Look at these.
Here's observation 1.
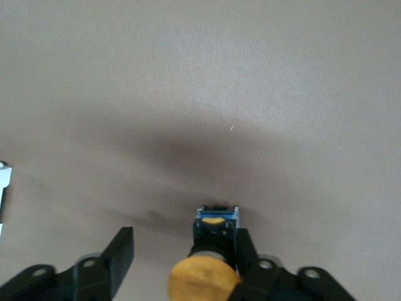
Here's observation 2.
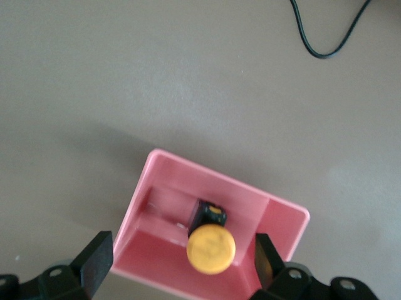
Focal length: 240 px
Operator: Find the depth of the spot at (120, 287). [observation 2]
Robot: 272 millimetres.
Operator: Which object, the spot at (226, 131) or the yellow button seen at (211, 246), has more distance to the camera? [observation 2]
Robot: The spot at (226, 131).
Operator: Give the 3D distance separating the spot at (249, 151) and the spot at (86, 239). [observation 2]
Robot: 203 millimetres.
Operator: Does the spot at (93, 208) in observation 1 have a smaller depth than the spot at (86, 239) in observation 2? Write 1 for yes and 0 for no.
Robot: 1
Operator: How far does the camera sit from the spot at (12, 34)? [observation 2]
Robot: 240 millimetres.
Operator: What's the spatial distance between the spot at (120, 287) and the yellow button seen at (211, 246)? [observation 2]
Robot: 152 millimetres.
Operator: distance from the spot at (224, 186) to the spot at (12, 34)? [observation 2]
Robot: 265 millimetres.
